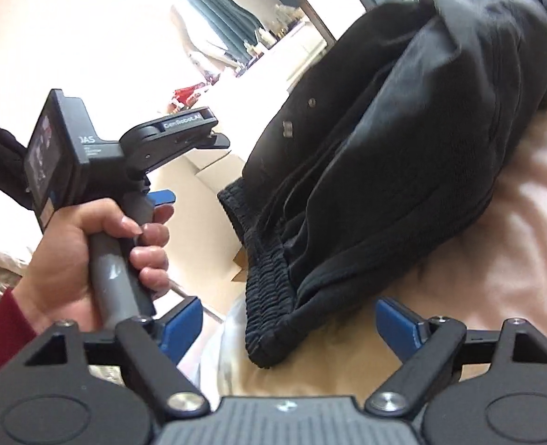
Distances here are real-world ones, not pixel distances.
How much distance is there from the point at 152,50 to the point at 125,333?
170.9cm

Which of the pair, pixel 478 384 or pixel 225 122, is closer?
pixel 478 384

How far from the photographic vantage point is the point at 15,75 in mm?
1119

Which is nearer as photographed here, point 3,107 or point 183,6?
point 3,107

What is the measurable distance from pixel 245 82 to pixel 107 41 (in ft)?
2.489

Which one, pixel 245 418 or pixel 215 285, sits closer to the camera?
pixel 245 418

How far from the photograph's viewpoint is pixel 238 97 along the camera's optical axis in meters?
1.232

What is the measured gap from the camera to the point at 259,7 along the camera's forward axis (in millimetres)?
1827

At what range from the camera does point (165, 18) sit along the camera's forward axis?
4.939 feet

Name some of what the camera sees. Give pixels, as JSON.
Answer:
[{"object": "trousers", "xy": [399, 154]}]

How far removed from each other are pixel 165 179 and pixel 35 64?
0.842 m

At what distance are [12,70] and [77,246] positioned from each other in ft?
5.042

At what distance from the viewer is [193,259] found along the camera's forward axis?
4.773 ft

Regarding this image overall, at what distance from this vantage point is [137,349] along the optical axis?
74 mm

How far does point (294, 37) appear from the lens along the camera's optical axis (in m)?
1.394

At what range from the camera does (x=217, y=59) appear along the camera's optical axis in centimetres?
157.4

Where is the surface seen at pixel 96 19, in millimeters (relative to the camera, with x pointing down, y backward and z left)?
(-979, -1323, 870)

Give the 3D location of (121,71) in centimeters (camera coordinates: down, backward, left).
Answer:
(-68.2, -137.5, 70.1)
